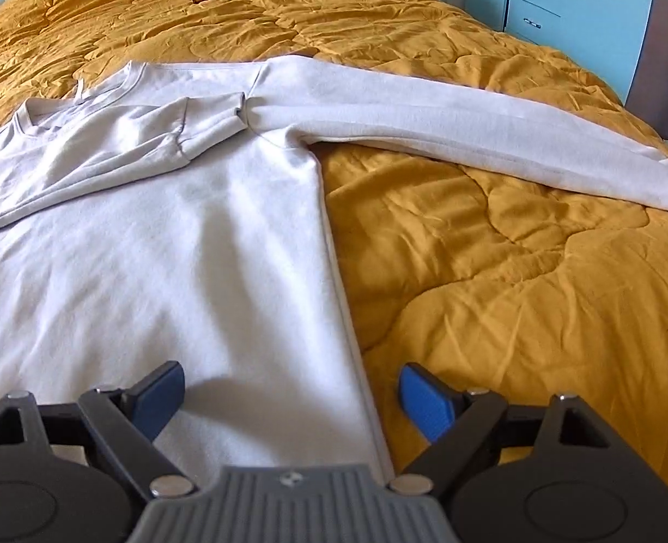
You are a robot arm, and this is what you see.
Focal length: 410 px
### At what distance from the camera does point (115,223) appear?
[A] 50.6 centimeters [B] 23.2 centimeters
B

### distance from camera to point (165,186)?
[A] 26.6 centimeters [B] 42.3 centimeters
A

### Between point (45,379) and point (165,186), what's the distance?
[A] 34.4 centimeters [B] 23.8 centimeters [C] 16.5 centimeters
C

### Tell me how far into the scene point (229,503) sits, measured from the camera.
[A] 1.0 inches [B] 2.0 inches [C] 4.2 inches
B

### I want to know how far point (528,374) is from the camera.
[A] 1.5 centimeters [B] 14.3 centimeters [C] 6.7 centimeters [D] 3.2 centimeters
B

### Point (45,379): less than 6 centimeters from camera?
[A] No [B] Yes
A

